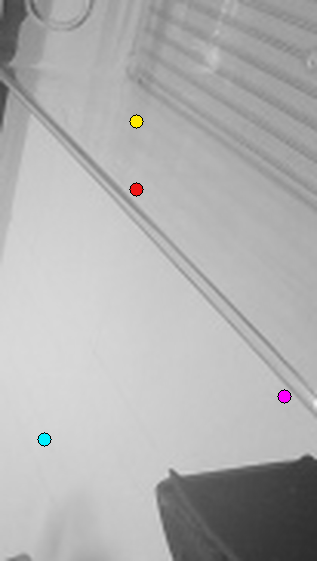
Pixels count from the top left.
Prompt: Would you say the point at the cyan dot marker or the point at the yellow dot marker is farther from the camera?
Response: point at the cyan dot marker

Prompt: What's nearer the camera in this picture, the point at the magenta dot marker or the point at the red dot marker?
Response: point at the red dot marker

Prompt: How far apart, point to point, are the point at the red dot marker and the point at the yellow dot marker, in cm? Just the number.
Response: 7

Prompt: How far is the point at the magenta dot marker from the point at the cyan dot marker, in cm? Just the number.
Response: 24

